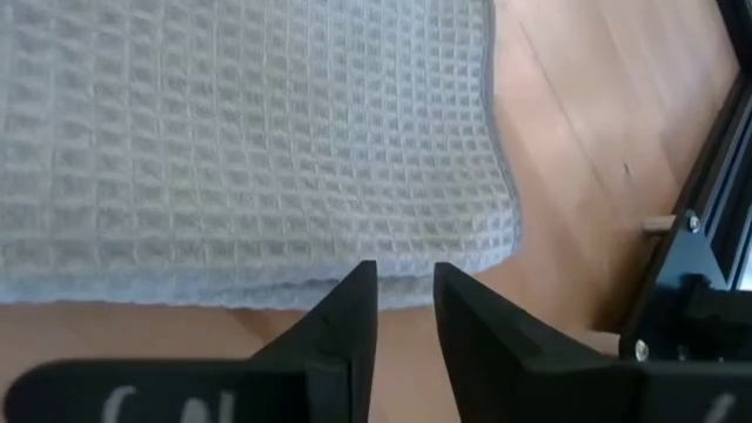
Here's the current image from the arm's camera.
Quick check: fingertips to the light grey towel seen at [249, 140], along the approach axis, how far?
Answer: About 0.024 m
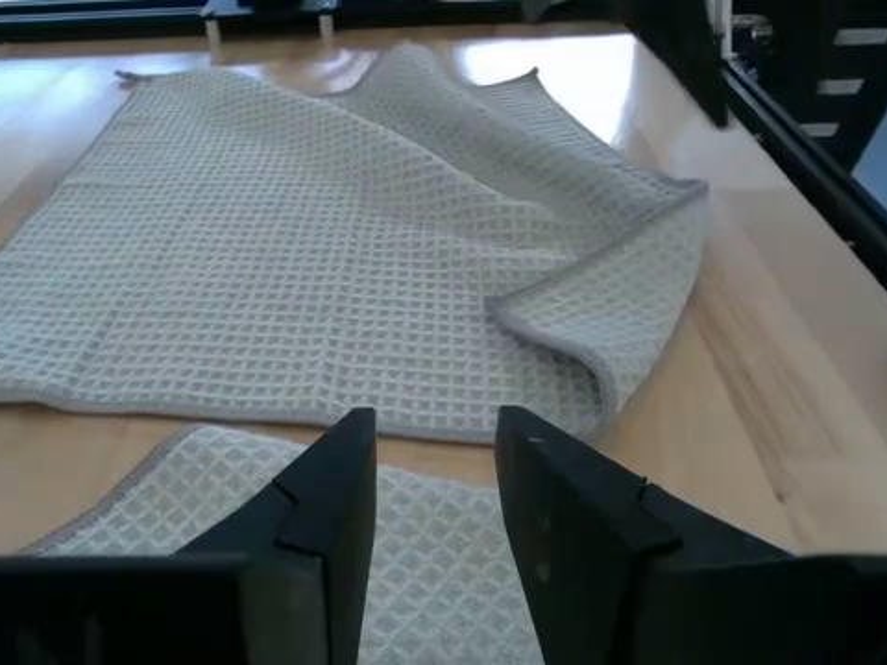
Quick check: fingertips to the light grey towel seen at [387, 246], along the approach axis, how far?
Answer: About 0.217 m
